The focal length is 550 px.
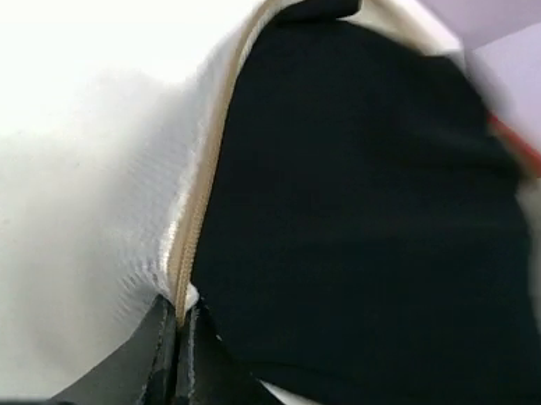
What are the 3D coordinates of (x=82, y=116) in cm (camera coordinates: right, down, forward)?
(-12.1, -5.6, 34.5)

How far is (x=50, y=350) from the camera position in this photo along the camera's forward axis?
0.965 ft

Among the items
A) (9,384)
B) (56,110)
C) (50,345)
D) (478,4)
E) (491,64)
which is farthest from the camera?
(491,64)

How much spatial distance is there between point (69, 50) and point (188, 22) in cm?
12.2

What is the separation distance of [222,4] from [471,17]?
1.740 feet

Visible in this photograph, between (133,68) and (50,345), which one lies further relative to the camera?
(133,68)

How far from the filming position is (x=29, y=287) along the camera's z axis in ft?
0.96

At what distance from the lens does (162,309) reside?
0.12 m

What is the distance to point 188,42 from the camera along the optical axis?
17.18 inches

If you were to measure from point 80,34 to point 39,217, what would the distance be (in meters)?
0.13

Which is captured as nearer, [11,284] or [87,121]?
[11,284]

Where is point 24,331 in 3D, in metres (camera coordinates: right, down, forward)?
(-0.136, 0.072, 0.284)

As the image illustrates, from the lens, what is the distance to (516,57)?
912mm

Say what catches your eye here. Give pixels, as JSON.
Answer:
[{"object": "bra", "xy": [361, 210]}]

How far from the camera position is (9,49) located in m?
0.32

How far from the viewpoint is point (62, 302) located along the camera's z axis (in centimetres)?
30.6

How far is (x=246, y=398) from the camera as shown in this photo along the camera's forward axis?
7.9cm

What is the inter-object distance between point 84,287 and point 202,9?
0.26 meters
